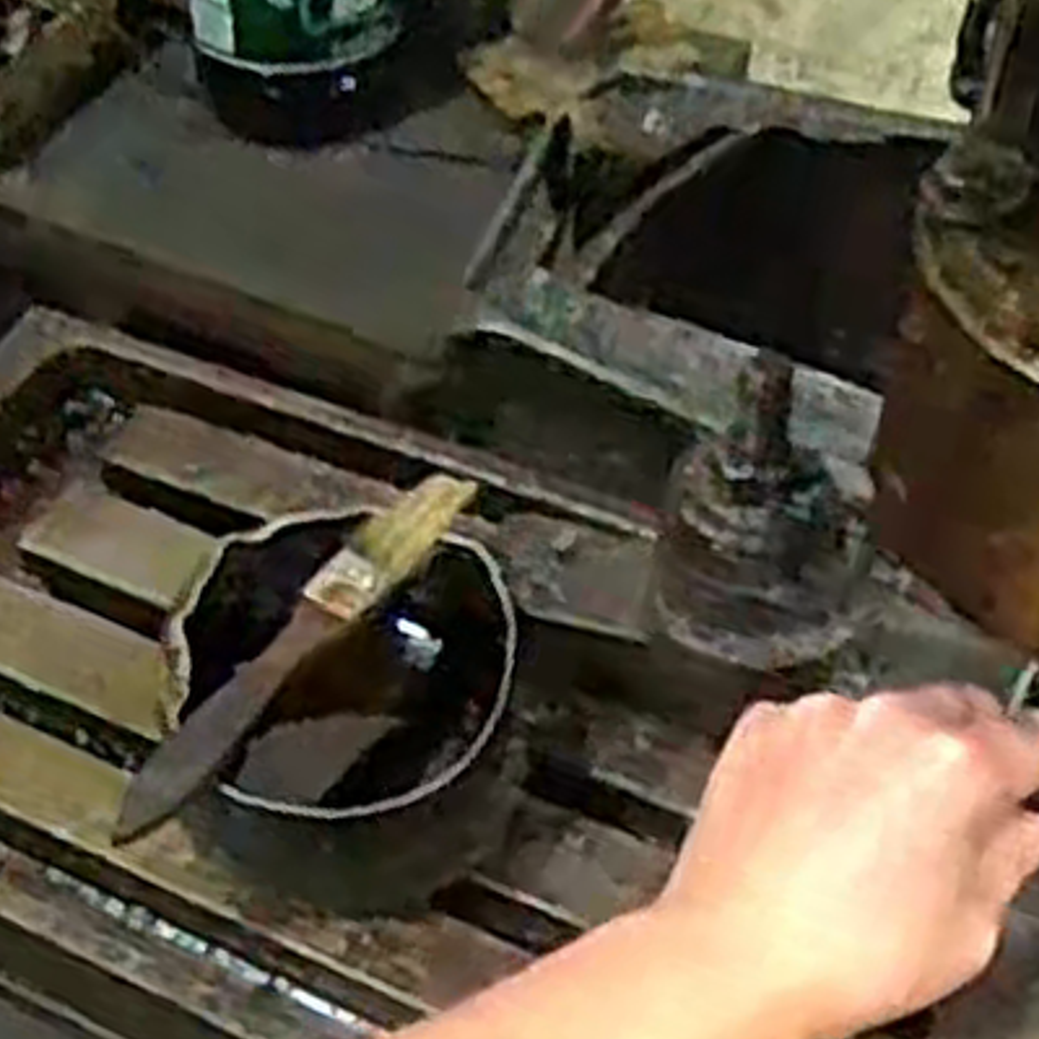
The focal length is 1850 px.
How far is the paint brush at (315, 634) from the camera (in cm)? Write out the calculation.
Opposite edges: (461, 477), (111, 834)
True span across the view ≈ 14.1 cm
Span in the image = √((461 - 111)² + (834 - 477)²) = 500 px
Depth = focal length · true span / span in the image = 1850 · 14.1 / 500 = 52.2 cm
